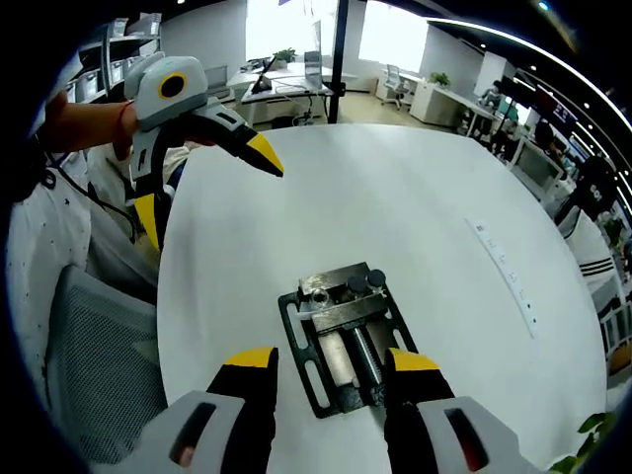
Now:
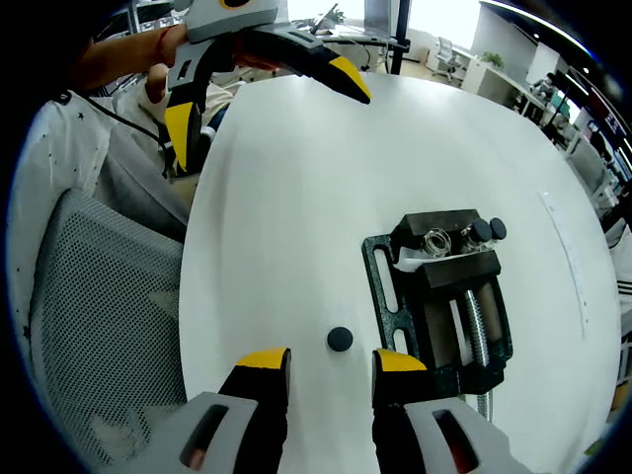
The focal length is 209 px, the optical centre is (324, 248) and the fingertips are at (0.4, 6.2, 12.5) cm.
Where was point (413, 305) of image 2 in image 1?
[315, 342]
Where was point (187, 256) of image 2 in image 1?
[160, 312]
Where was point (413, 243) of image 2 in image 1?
[306, 299]
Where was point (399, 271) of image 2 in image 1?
[301, 319]
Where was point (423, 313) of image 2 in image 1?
[320, 348]
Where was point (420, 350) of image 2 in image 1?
[325, 374]
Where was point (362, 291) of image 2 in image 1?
[283, 334]
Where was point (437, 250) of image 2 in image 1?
[320, 303]
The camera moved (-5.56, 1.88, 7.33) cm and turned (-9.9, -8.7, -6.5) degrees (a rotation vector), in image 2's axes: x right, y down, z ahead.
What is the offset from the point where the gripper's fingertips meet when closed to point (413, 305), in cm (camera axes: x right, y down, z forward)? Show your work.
Same point in image 1: (315, 342)
Lens distortion: too large to triangulate
Depth by eye ≈ 15.3 cm
Right of the camera ≈ 7.1 cm
Down from the camera ≈ 4.5 cm
From the fingertips = (right, down, depth) − fingertips = (7.1, 4.5, 15.3) − (0.4, 6.2, 12.5) = (6.7, -1.7, 2.8) cm
Between the fingers? no
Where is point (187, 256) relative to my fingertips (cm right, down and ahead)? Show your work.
Same point in image 1: (160, 312)
Lens distortion: too large to triangulate
Depth by eye ≈ 18.8 cm
Right of the camera ≈ -14.7 cm
Down from the camera ≈ 0.8 cm
From the fingertips = (right, down, depth) − fingertips = (-14.7, 0.8, 18.8) − (0.4, 6.2, 12.5) = (-15.1, -5.4, 6.3) cm
Between the fingers? no
